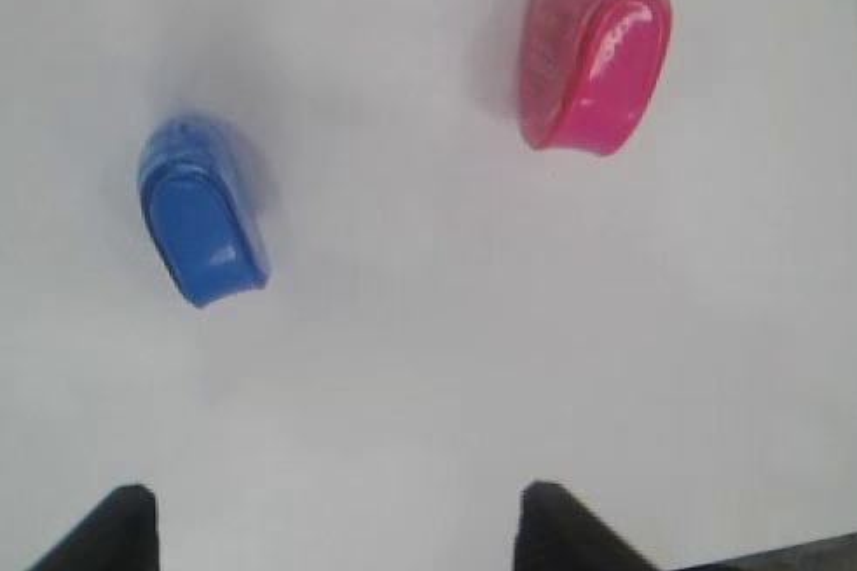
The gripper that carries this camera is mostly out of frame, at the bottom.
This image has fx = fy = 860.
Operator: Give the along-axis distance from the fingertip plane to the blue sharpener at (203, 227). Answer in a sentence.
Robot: The blue sharpener at (203, 227) lies ahead of the gripper tips, along the gripper axis, by 68 millimeters.
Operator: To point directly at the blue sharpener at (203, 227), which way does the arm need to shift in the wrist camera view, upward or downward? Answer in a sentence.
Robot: To point straight at the blue sharpener at (203, 227), the robot's hand shifts in its camera picture up.
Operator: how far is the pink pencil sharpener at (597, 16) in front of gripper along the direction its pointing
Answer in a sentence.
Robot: The along-axis distance from the fingertips to the pink pencil sharpener at (597, 16) works out to 75 millimeters.
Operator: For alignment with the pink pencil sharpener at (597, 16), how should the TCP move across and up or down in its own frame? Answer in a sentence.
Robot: It's 50 millimeters to the right and 68 millimeters up in the gripper's frame.
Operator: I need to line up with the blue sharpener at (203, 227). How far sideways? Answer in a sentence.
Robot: Seen from the wrist camera, the blue sharpener at (203, 227) is offset from the fingertips by 27 millimeters to the left.
